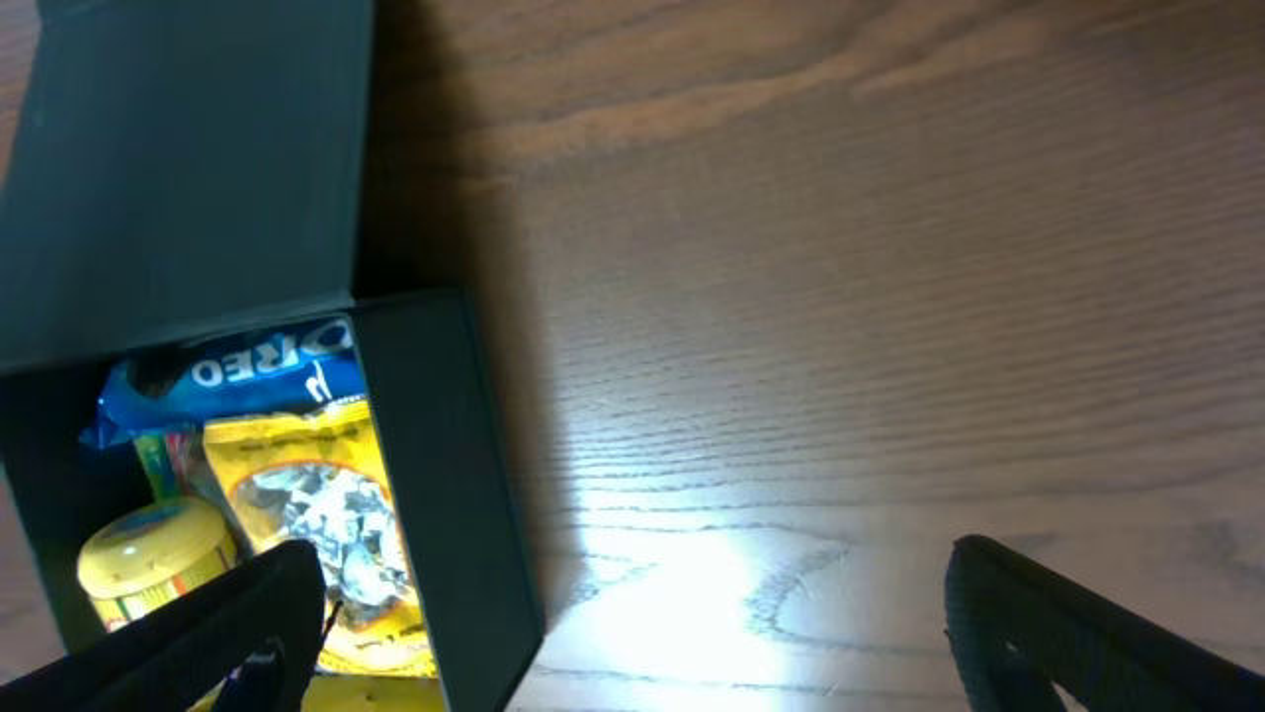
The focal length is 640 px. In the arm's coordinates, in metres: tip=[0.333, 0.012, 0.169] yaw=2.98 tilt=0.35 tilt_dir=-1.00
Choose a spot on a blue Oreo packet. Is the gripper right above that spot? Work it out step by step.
Blue Oreo packet: at (283, 368)
Where the gripper would land: (730, 365)
Error right in the picture ≈ -0.185 m
Error up in the picture ≈ -0.004 m
Picture right, in the arm's axes = (cos(yaw), sin(yaw)) = (cos(2.98), sin(2.98)) = (-0.987, 0.161)
Picture up, in the arm's axes = (-sin(yaw), cos(yaw)) = (-0.161, -0.987)
Move = error right × picture right + error up × picture up = -0.185 × (-0.987, 0.161) + (-0.004) × (-0.161, -0.987) = (0.183, -0.026) m
Target = tip + move = (0.333, 0.012) + (0.183, -0.026) = (0.516, -0.014) m
Length of the move = √(0.183² + (-0.026)²) = 0.185 m
Lined up (within 0.02 m)? 0.185 ≥ 0.02, so no
